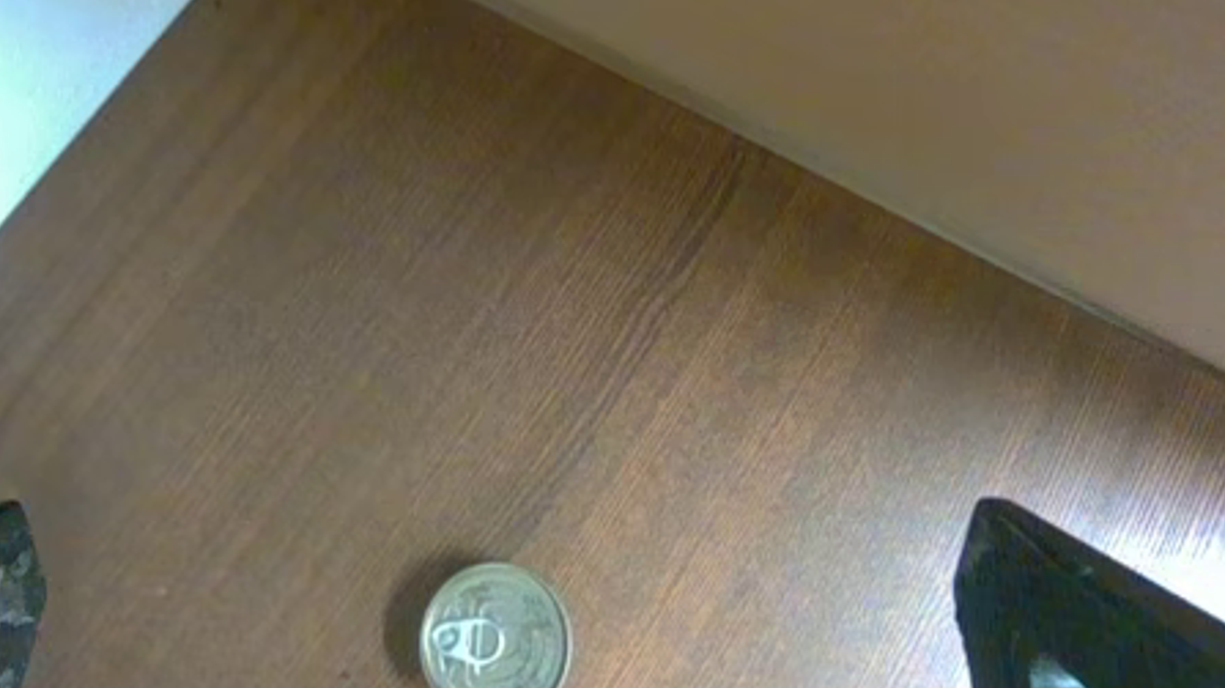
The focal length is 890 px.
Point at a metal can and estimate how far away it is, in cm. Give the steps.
Location: (491, 645)
Opposite edges: (420, 640), (568, 640)
Span in pixels = 568 - 420 = 148 px
Physical span: about 7.4 cm
Depth = focal length * physical span / span in pixels = 890 * 7.4 / 148 = 44.5 cm
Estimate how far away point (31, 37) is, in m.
0.56
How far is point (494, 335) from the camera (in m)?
0.53
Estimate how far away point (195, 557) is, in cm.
51.2
